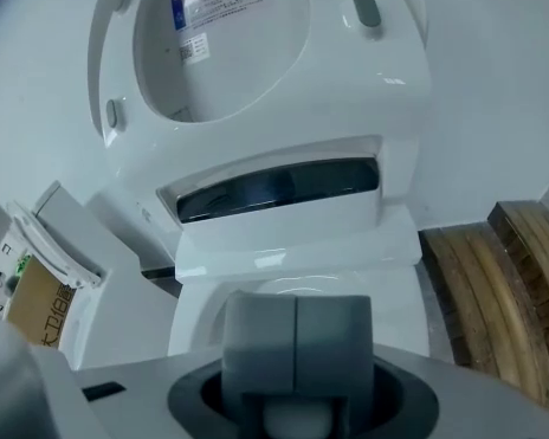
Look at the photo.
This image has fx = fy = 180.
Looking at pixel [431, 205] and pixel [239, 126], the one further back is pixel [431, 205].
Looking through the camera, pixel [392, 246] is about 20.3 cm away.
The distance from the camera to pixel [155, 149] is 20.1 cm.
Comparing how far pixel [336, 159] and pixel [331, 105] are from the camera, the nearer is pixel [331, 105].
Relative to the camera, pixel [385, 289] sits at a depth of 19.8 cm.
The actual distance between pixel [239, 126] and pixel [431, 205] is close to 61.7 cm.
